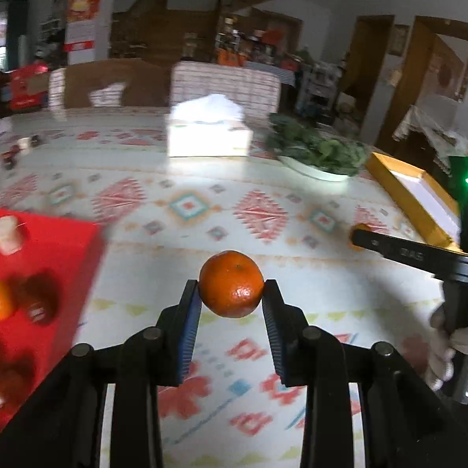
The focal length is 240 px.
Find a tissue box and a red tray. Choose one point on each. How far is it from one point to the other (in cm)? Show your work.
Tissue box: pixel (188, 138), depth: about 35.8 cm
Red tray: pixel (66, 248), depth: about 20.6 cm
Gap in the image plane: about 18.9 cm
Depth gap = 35.8 - 20.6 = 15.2 cm
Straight-line distance = sqrt(gap in the image plane^2 + depth gap^2) = sqrt(18.9^2 + 15.2^2) = 24.3 cm
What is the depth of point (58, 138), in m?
0.39
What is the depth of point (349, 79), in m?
2.89
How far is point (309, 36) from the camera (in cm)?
330.5
